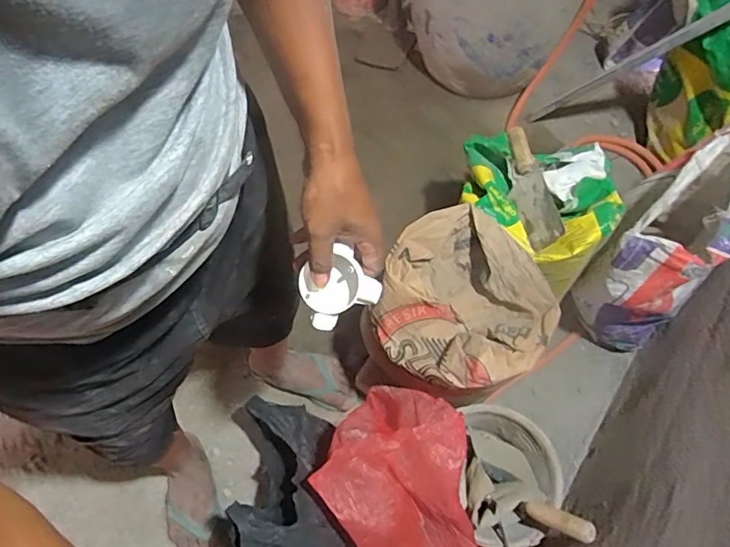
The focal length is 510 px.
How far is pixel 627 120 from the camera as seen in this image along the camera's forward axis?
1.535 m

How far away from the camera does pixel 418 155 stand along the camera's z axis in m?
1.537

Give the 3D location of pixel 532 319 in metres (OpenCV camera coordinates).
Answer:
(0.277, 0.077, 0.866)

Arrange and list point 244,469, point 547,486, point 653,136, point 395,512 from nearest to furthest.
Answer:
1. point 395,512
2. point 547,486
3. point 244,469
4. point 653,136

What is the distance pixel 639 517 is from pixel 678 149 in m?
0.938

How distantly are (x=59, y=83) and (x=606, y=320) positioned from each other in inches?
42.99

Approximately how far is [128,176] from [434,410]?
0.652 m

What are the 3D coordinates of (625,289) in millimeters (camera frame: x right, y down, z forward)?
(471, 29, 951)

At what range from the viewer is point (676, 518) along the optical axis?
0.690 m

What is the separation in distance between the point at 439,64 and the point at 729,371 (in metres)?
1.056

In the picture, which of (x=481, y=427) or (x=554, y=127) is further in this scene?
(x=554, y=127)

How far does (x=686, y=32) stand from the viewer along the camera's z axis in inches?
44.27

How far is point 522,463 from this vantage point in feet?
3.451

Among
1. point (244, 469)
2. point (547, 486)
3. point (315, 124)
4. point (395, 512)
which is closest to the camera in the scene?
point (315, 124)

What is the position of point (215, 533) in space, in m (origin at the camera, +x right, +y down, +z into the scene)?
(-0.306, 0.530, 1.041)

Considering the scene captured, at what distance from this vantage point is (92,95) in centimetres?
22.0

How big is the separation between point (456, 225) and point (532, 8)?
0.688m

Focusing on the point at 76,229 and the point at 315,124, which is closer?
the point at 76,229

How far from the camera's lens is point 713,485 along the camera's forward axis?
2.155 feet

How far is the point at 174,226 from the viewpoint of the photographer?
317mm

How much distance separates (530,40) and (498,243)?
0.725 meters

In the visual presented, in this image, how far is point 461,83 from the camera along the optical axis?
146.7 centimetres

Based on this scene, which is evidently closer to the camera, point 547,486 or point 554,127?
point 547,486
